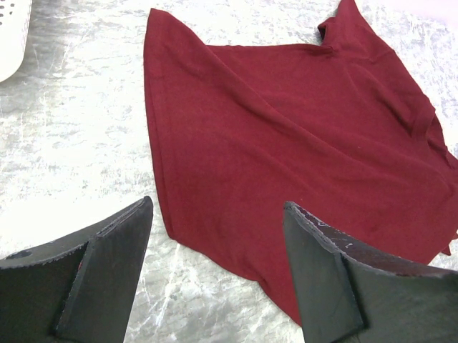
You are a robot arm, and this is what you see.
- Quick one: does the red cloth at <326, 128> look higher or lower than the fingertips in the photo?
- Higher.
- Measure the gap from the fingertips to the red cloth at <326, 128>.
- About 14.7 in.
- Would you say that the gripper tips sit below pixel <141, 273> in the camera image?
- No.
